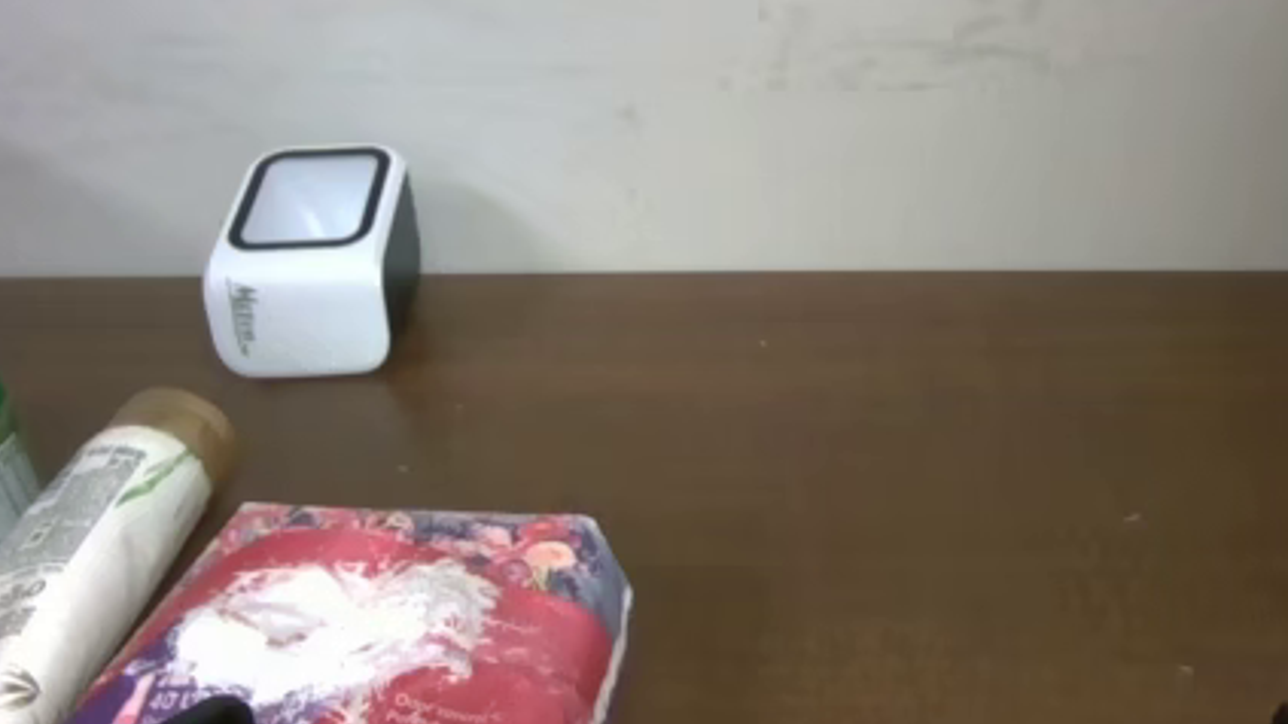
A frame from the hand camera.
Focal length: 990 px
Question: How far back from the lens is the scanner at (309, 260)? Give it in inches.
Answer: 19.5

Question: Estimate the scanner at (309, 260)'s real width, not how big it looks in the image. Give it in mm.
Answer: 104

